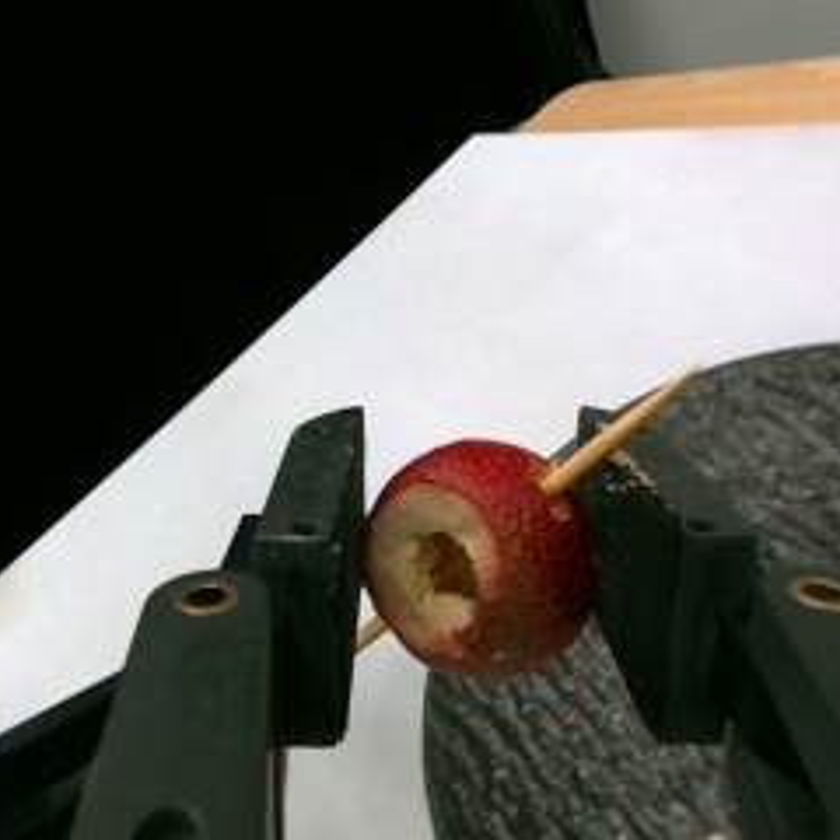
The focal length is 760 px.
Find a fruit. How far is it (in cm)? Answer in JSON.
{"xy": [481, 558], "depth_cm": 8.4}
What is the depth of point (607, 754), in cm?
20.0
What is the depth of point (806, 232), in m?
0.316
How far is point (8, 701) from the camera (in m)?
0.373
